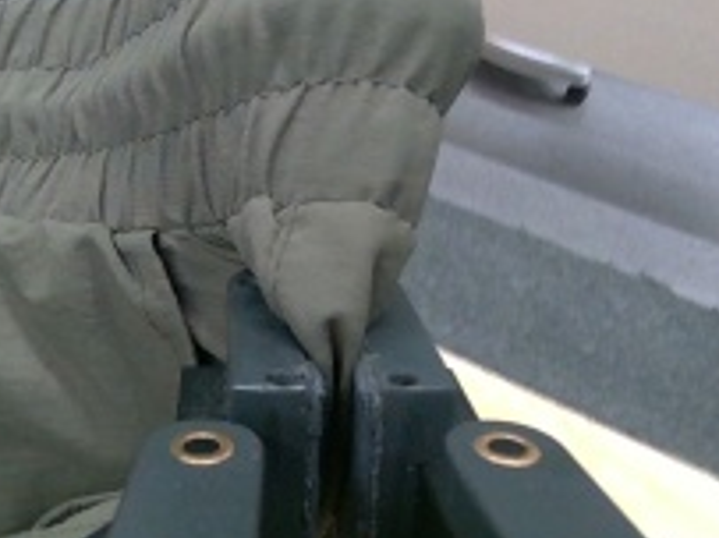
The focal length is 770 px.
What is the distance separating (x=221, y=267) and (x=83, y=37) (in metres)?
0.065

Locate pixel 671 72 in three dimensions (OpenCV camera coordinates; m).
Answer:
(0.517, -0.332, 1.394)

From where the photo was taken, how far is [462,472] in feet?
0.225

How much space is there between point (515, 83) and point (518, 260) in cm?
69.1

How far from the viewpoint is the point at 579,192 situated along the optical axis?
171.0 cm

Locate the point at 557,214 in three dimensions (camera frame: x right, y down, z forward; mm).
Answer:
(393, -111, 1643)

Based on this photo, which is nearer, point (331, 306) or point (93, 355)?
point (331, 306)

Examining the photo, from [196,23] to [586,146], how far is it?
1.843 metres

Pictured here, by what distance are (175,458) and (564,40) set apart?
1.486 metres

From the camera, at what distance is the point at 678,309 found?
4.872 feet

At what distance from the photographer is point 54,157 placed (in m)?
0.138

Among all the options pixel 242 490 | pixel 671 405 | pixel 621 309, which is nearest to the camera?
pixel 242 490

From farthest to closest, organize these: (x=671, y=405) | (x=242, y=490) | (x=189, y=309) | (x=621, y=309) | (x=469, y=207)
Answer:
(x=469, y=207)
(x=621, y=309)
(x=671, y=405)
(x=189, y=309)
(x=242, y=490)

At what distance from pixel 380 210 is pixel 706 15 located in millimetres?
1396

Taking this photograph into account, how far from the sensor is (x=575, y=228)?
161.8 centimetres

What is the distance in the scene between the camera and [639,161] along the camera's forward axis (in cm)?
183.3

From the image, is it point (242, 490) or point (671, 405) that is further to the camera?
point (671, 405)

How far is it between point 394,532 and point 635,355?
1.379m

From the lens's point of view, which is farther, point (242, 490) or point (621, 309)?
point (621, 309)

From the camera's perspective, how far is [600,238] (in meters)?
1.603

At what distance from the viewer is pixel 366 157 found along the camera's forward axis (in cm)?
8.8

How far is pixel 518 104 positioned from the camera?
195.4 centimetres

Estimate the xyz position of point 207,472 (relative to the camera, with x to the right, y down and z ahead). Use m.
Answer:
(-0.013, 0.018, 0.066)
